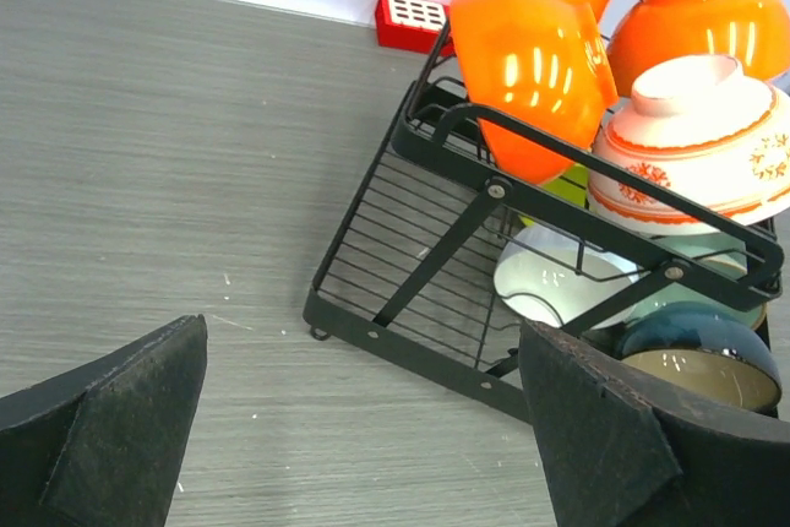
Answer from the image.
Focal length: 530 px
Is the dish rack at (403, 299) less than 47 cm from where the fingers end? Reply YES or NO. -> YES
